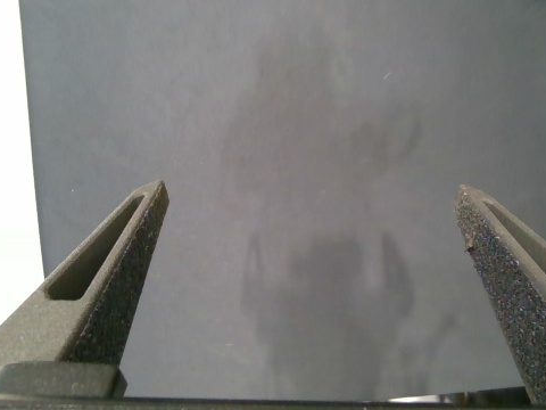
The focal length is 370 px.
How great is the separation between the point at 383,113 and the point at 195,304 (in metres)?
0.222

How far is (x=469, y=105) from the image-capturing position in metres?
0.290

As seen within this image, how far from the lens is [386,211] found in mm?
293

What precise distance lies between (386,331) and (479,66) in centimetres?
22.4

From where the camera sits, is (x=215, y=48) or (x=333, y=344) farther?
(x=215, y=48)

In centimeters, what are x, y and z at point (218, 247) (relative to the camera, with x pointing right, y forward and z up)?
(-4.5, 31.0, -3.6)

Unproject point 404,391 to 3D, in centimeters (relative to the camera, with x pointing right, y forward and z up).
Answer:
(10.2, 28.4, -14.5)

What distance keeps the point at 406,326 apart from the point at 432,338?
0.022 metres

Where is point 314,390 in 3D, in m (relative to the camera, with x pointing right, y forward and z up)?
(0.033, 0.293, -0.148)

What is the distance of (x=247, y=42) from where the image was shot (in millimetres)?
318

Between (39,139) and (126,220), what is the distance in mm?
298

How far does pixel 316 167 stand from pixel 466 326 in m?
0.170

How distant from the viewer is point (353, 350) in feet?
0.954

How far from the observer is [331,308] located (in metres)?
0.295

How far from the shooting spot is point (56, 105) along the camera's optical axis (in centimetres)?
33.8

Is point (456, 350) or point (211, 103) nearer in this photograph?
point (456, 350)

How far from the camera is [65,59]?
340mm

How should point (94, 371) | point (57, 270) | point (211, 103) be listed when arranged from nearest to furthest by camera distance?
1. point (94, 371)
2. point (57, 270)
3. point (211, 103)

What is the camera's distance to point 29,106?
1.121 feet

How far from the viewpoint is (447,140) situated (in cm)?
29.0

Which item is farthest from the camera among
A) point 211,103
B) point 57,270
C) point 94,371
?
point 211,103

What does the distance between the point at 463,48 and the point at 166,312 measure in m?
0.327

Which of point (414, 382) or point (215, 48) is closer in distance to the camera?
point (414, 382)
